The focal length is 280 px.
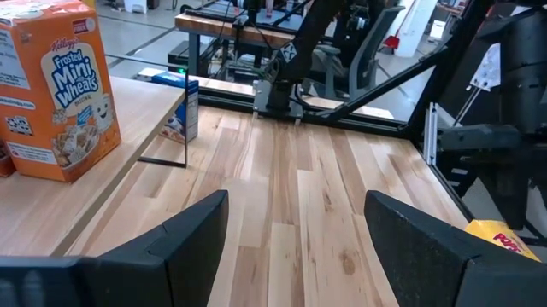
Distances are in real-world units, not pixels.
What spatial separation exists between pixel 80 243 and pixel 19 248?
0.629ft

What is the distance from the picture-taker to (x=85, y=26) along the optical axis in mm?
204

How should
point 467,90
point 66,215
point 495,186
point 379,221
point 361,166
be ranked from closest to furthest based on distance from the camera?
point 379,221
point 66,215
point 495,186
point 361,166
point 467,90

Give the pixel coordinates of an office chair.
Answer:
[371,47]

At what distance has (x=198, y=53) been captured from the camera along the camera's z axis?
173.1cm

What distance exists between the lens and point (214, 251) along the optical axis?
0.295 feet

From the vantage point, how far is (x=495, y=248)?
2.51 inches

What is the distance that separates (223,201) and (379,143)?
66.0cm

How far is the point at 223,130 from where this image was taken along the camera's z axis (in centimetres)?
61.7

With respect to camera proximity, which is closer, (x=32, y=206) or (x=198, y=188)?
(x=32, y=206)

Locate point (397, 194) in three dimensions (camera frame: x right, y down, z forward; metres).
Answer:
(0.234, 0.075, 0.531)

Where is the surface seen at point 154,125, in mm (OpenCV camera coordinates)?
(-138, -35, 314)

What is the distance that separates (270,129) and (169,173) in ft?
0.883

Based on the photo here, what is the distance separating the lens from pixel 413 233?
7.6 centimetres

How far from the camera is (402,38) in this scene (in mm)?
5048

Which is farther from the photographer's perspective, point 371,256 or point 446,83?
point 446,83

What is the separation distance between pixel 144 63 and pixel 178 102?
9.245 ft

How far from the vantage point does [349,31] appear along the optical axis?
158.5cm
